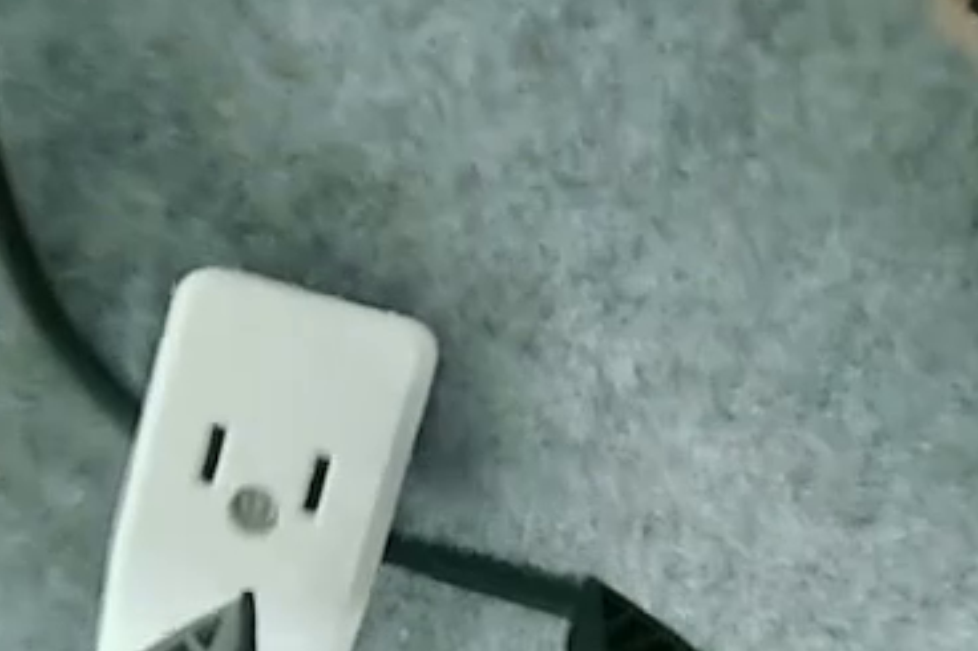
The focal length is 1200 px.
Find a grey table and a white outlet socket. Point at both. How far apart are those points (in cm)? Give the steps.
Grey table: at (811, 317), depth ≈ 14.7 cm
White outlet socket: at (259, 482), depth ≈ 14.8 cm
Offset in the image plane ≈ 7.1 cm
Depth offset = 14.8 - 14.7 = 0.1 cm
Straight-line distance = sqrt(offset in the image plane^2 + depth offset^2) = sqrt(7.1^2 + 0.1^2) = 7.1 cm
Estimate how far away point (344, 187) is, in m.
0.151
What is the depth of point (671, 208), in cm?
14.6
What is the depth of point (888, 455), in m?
0.149
